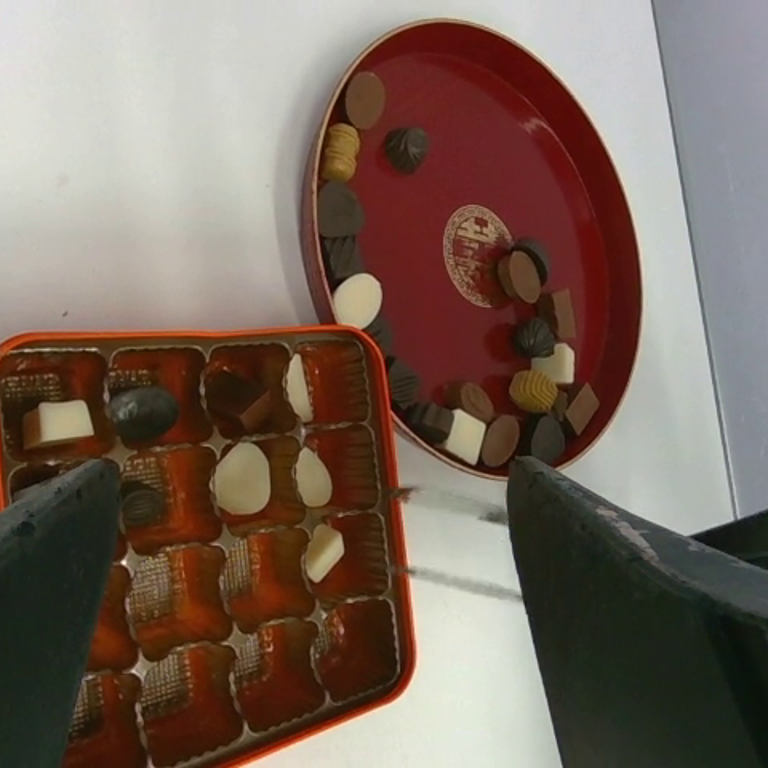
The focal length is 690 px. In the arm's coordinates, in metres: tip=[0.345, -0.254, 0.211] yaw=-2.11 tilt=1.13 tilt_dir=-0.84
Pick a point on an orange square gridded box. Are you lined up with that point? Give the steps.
Orange square gridded box: at (250, 652)
Spot straight below the gripper: (78, 488)
Error right in the picture ≈ 0.073 m
Error up in the picture ≈ -0.074 m
Picture right, in the arm's axes = (cos(yaw), sin(yaw)) = (cos(-2.11), sin(-2.11)) = (-0.513, -0.858)
Picture up, in the arm's axes = (-sin(yaw), cos(yaw)) = (0.858, -0.513)
Move = error right × picture right + error up × picture up = 0.073 × (-0.513, -0.858) + (-0.074) × (0.858, -0.513) = (-0.101, -0.025) m
New position = tip + move = (0.345, -0.254) + (-0.101, -0.025) = (0.244, -0.279) m
Length of the move = √((-0.101)² + (-0.025)²) = 0.104 m
Lined up (within 0.02 m)? 0.104 ≥ 0.02, so no
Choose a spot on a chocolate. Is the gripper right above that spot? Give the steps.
Chocolate: at (405, 143)
Spot straight below the gripper: (78, 488)
Error right in the picture ≈ 0.177 m
Error up in the picture ≈ 0.210 m
Picture right, in the arm's axes = (cos(yaw), sin(yaw)) = (cos(-2.11), sin(-2.11)) = (-0.513, -0.858)
Picture up, in the arm's axes = (-sin(yaw), cos(yaw)) = (0.858, -0.513)
Move = error right × picture right + error up × picture up = 0.177 × (-0.513, -0.858) + 0.210 × (0.858, -0.513) = (0.089, -0.260) m
New position = tip + move = (0.345, -0.254) + (0.089, -0.260) = (0.434, -0.514) m
Length of the move = √(0.089² + (-0.260)²) = 0.275 m
Lined up (within 0.02 m)? 0.275 ≥ 0.02, so no
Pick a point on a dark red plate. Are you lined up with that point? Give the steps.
Dark red plate: at (514, 180)
Spot straight below the gripper: (78, 488)
Error right in the picture ≈ 0.290 m
Error up in the picture ≈ 0.222 m
Picture right, in the arm's axes = (cos(yaw), sin(yaw)) = (cos(-2.11), sin(-2.11)) = (-0.513, -0.858)
Picture up, in the arm's axes = (-sin(yaw), cos(yaw)) = (0.858, -0.513)
Move = error right × picture right + error up × picture up = 0.290 × (-0.513, -0.858) + 0.222 × (0.858, -0.513) = (0.042, -0.363) m
New position = tip + move = (0.345, -0.254) + (0.042, -0.363) = (0.387, -0.617) m
Length of the move = √(0.042² + (-0.363)²) = 0.365 m
Lined up (within 0.02 m)? 0.365 ≥ 0.02, so no
